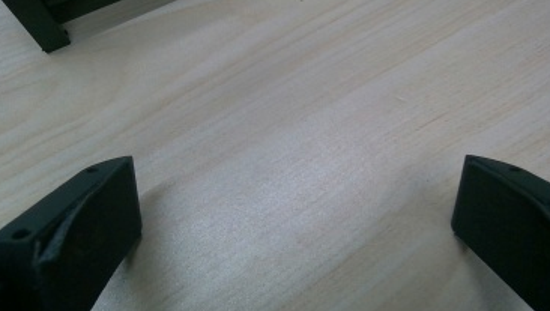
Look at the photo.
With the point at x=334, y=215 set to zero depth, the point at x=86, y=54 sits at thirty millimetres.
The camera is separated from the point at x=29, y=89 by one hundred fifty-nine millimetres.
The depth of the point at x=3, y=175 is one hundred forty millimetres.
